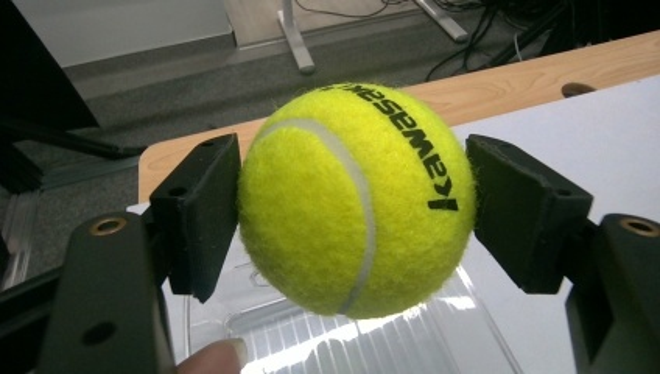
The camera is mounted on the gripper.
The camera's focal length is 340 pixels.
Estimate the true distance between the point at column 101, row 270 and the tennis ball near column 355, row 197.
47 mm
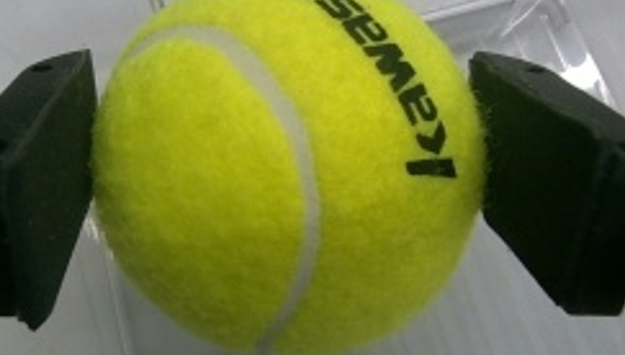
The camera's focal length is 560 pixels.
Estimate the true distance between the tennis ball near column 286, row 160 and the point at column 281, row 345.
31 mm
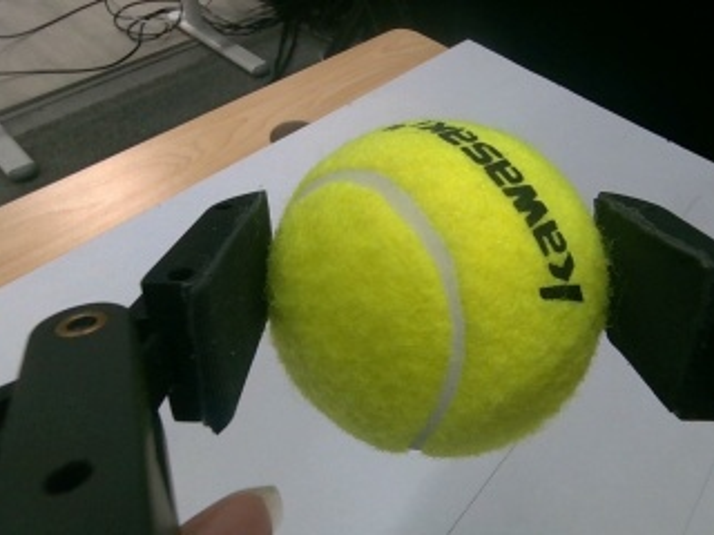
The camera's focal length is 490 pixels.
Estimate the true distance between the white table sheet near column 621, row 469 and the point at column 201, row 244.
274 mm
